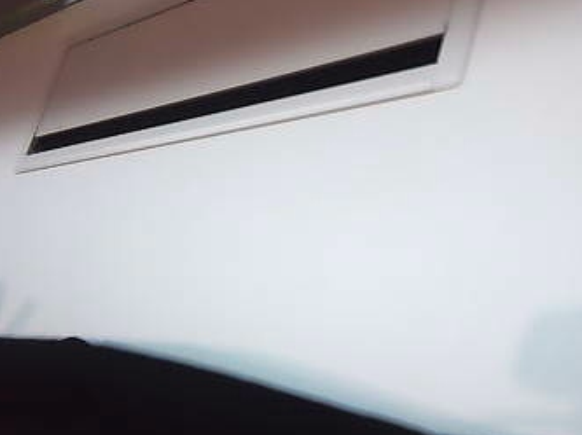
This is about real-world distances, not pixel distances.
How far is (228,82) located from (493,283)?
0.232m

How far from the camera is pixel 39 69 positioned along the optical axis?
665 mm

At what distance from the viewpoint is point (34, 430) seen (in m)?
0.400

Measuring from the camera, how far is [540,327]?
0.253 metres

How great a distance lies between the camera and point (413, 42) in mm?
358

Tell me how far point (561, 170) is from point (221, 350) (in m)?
0.173

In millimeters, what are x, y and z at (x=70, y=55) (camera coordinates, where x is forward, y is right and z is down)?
(629, -165, -121)

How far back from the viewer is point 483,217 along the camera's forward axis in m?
0.289

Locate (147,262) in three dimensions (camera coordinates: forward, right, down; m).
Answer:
(0.436, -0.077, 0.025)

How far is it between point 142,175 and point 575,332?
0.301 meters

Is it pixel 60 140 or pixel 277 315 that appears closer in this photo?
pixel 277 315

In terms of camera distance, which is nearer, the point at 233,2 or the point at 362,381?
the point at 362,381

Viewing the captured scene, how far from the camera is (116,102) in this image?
0.542 meters

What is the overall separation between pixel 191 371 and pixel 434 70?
6.59 inches

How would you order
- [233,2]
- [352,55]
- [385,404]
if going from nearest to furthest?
[385,404], [352,55], [233,2]

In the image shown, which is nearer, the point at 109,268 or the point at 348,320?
the point at 348,320

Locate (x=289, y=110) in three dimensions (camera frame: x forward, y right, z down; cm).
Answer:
(40.2, -0.1, -5.3)

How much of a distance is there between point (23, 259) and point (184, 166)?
159 mm

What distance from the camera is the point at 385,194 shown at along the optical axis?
0.330m

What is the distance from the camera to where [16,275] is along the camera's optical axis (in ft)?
1.771

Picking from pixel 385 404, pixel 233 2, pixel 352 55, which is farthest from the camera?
pixel 233 2

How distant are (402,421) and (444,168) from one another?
0.101 metres

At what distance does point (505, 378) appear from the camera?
0.254 m
